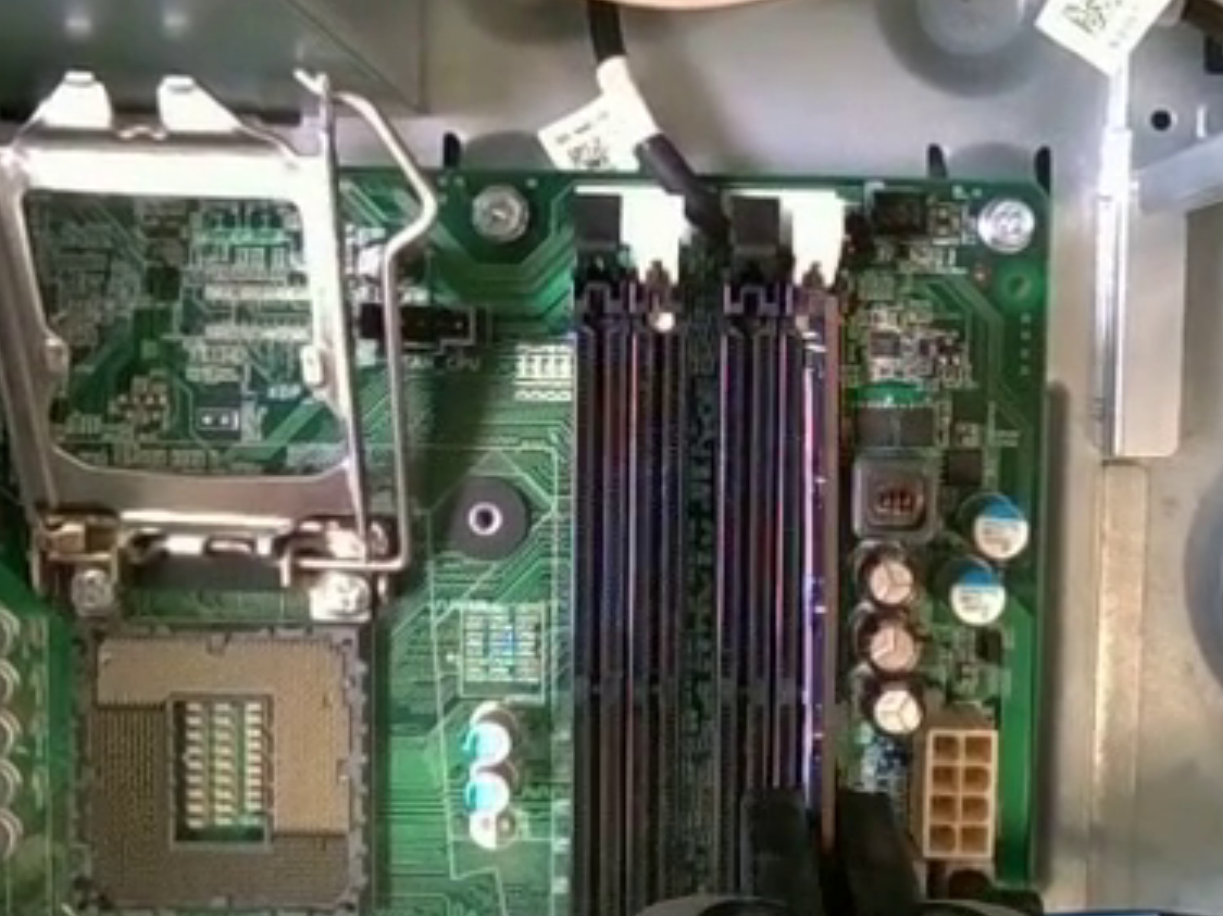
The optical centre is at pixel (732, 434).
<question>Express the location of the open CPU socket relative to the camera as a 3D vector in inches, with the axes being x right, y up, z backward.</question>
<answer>(-3.0, -1.9, -7.2)</answer>
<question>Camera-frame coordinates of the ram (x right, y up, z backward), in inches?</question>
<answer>(0.5, -0.9, -6.8)</answer>
